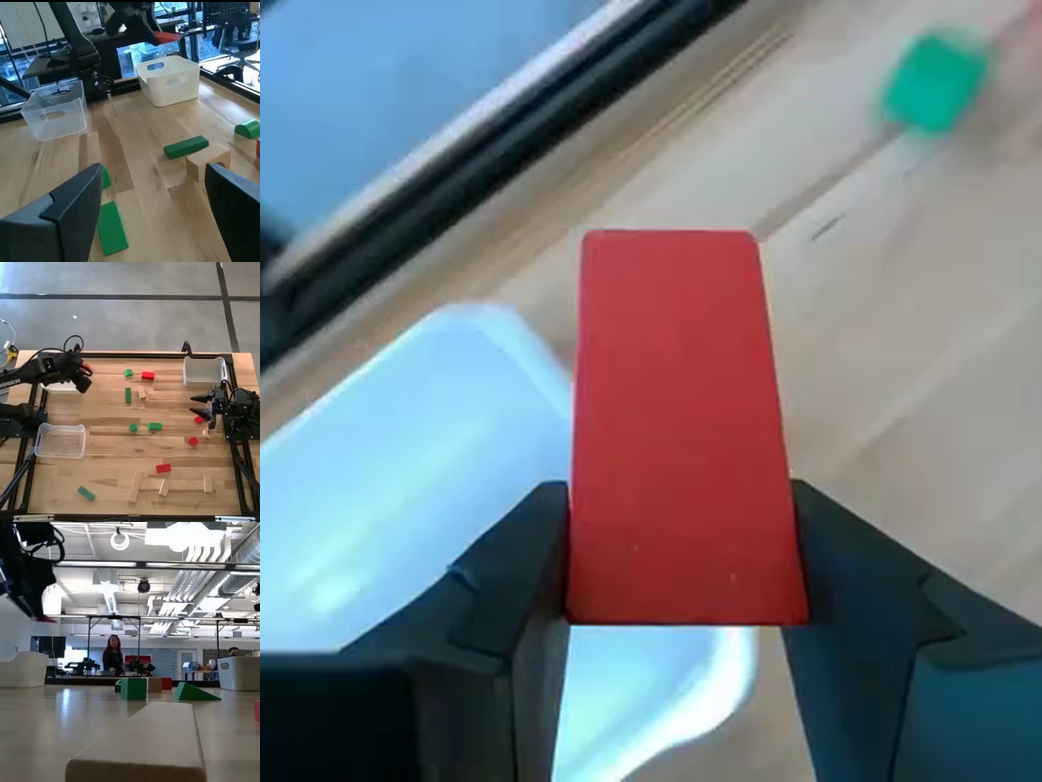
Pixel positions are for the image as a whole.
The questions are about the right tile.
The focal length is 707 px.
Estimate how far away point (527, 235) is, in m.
0.308
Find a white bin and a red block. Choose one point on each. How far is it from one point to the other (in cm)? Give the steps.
White bin: pixel (378, 542), depth ≈ 27.9 cm
Red block: pixel (684, 424), depth ≈ 9.7 cm
Offset in the image plane ≈ 11.5 cm
Depth offset = 27.9 - 9.7 = 18.2 cm
Distance = √(offset in the image plane² + depth offset²) = √(11.5² + 18.2²) = 21.5 cm
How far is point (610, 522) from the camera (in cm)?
9.1
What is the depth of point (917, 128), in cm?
29.4
